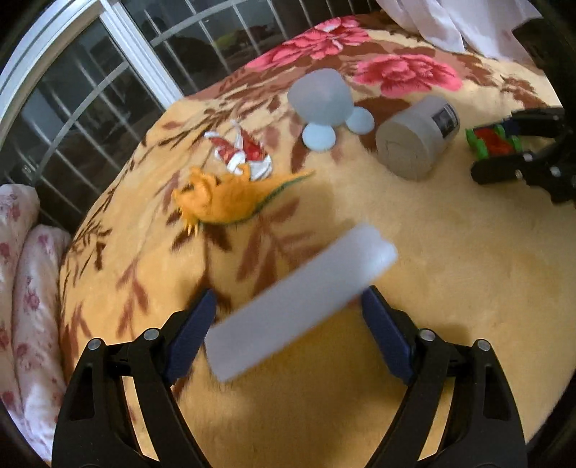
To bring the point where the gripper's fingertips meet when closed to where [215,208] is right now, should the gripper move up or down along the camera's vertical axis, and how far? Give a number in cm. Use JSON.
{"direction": "up", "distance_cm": 5.5}

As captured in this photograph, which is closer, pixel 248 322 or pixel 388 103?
pixel 248 322

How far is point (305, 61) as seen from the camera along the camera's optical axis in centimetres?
34.6

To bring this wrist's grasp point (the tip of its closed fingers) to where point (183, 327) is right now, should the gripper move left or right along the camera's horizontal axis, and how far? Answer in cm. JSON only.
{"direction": "left", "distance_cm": 4.2}

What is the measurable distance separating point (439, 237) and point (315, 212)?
89 millimetres

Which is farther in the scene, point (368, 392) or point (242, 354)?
point (242, 354)

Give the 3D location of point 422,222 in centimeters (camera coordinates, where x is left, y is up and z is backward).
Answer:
(-8.2, 0.8, -12.0)

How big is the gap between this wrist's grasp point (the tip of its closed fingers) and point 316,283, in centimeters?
2.5

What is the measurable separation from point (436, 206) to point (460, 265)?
0.05m

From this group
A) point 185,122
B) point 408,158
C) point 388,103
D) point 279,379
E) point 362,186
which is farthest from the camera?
point 185,122

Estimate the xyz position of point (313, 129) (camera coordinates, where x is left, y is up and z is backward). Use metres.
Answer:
(-0.023, 0.099, -0.191)

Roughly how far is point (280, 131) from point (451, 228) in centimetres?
19.2

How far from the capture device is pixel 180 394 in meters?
0.11

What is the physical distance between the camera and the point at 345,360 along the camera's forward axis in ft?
0.30

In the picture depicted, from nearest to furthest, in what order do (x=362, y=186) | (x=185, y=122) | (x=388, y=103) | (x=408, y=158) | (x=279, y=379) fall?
(x=279, y=379), (x=408, y=158), (x=362, y=186), (x=388, y=103), (x=185, y=122)

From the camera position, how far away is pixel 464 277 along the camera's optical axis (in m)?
0.09

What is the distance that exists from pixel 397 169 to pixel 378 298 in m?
0.11

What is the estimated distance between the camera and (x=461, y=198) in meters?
0.11

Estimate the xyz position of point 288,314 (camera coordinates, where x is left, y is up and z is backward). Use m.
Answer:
(0.001, -0.041, -0.109)

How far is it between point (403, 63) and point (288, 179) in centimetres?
30.6

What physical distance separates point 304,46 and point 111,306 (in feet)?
2.03

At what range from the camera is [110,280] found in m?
0.19

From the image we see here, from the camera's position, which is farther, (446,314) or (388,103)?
(388,103)

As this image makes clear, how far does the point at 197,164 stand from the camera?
245 mm

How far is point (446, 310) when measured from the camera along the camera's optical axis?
8.1cm

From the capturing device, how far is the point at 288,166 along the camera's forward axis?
7.68 inches

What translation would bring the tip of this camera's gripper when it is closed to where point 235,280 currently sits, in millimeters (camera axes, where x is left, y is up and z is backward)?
(38, 2, -21)
